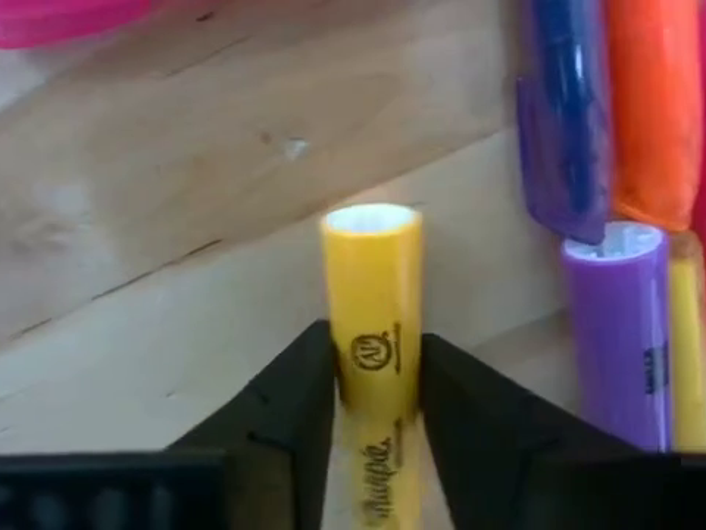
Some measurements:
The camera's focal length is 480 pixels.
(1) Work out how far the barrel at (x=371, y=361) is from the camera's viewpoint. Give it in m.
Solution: 0.090 metres.
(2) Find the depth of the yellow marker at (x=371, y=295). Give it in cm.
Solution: 8.5 centimetres.
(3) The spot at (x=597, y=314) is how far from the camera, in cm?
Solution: 9.2 centimetres.
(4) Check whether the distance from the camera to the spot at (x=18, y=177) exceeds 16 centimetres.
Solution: No.
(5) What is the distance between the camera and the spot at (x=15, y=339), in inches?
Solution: 4.0 inches.
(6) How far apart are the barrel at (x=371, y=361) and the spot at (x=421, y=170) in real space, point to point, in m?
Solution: 0.038 metres.
